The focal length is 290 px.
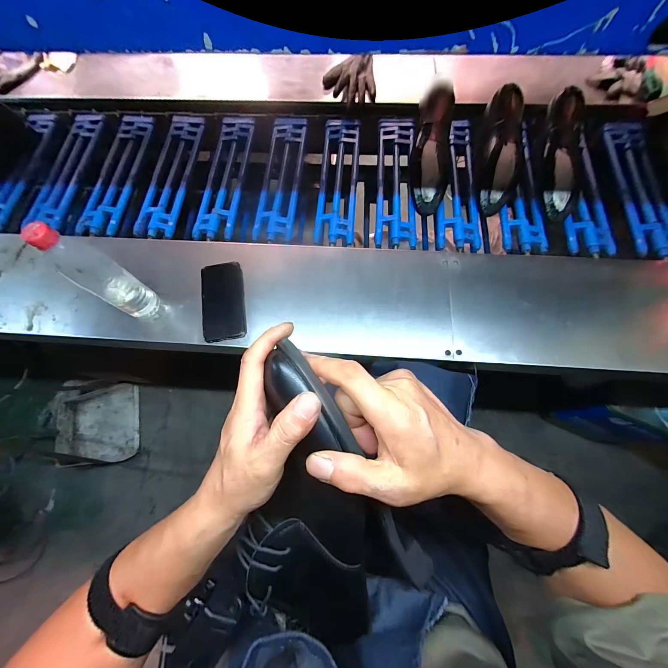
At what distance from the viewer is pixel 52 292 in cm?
62.6

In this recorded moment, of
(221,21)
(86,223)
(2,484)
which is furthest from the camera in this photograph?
(2,484)

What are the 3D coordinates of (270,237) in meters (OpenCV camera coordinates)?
(-0.152, -0.230, 0.690)

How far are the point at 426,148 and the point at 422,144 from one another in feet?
0.05

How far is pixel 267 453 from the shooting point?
19.7cm

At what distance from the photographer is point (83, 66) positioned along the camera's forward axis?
35.71 inches

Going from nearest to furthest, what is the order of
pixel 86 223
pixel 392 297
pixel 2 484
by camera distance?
pixel 392 297 → pixel 86 223 → pixel 2 484

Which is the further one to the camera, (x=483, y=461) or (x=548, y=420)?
(x=548, y=420)

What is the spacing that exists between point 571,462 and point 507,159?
126.7 cm

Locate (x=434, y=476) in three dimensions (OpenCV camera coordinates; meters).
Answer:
(0.065, 0.093, 0.189)

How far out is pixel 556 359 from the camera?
55.2 centimetres

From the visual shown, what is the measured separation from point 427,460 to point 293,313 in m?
0.43

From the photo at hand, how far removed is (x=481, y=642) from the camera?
0.28 m

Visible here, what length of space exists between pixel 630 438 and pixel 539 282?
89.7 cm

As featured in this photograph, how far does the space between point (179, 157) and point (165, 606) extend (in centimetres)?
95.6

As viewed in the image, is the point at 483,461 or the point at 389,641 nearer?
the point at 483,461

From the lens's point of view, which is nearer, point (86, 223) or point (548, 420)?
point (86, 223)

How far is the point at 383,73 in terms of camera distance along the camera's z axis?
1.02 metres

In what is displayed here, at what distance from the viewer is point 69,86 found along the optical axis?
92.2cm

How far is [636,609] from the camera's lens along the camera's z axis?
0.20 metres

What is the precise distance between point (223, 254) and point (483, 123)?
74.1 cm

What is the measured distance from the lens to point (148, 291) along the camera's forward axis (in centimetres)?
56.5

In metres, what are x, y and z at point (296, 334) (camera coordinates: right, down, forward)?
(-0.071, 0.000, 0.556)
